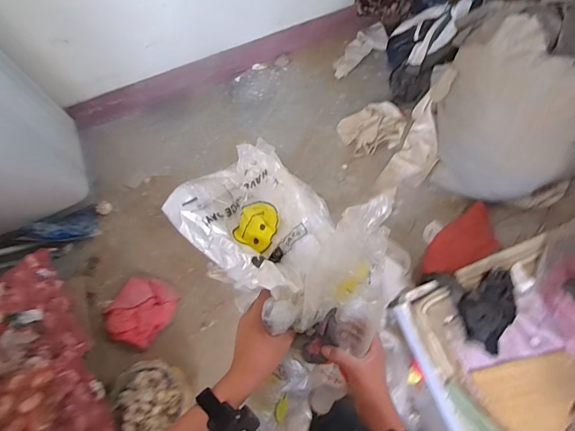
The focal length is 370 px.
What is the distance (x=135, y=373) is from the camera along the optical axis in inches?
52.98

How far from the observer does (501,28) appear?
1244 mm

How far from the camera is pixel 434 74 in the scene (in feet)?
5.137

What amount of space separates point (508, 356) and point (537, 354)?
8.5cm

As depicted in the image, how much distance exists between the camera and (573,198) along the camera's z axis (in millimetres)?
1626

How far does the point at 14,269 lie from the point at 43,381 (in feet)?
1.417

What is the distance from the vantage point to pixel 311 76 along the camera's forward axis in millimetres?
1839

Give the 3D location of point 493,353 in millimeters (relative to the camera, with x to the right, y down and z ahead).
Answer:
(636, 428, 1135)

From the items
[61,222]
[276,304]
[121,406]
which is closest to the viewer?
[276,304]

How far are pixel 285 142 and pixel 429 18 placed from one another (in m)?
0.781

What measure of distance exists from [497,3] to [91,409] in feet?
6.311

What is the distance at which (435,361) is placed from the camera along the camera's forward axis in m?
1.141

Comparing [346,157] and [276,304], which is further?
[346,157]

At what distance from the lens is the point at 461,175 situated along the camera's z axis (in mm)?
1577

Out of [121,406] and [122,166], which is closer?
[121,406]

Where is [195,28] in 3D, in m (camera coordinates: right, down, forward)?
(-0.420, -0.850, 1.671)

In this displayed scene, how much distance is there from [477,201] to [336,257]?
4.303 ft

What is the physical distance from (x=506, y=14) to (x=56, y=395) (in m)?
1.874

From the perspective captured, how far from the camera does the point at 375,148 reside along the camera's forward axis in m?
1.715

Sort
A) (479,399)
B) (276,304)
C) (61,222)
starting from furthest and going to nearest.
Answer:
(61,222) > (479,399) > (276,304)

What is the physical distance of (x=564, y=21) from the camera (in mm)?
1172

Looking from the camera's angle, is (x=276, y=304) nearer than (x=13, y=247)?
Yes

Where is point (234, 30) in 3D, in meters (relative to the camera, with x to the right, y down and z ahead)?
(-0.251, -0.875, 1.736)
